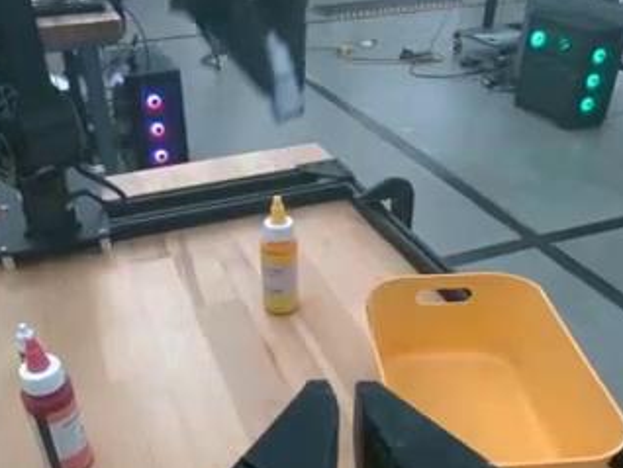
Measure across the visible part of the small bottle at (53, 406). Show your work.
Real span ≈ 3.3 cm
Opposite edges: (30, 416), (75, 398)
Apparent span = sqrt((75 - 30)^2 + (416 - 398)^2) = 48 px
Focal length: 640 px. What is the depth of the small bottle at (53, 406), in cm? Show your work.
Distance = focal length * real span / apparent span = 640 * 3.3 / 48 = 44.0 cm
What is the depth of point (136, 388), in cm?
55.0
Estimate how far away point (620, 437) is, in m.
0.396
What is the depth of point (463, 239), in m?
2.464
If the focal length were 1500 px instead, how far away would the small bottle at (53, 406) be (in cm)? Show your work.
Distance = focal length * real span / apparent span = 1500 * 3.3 / 48 = 103.1 cm
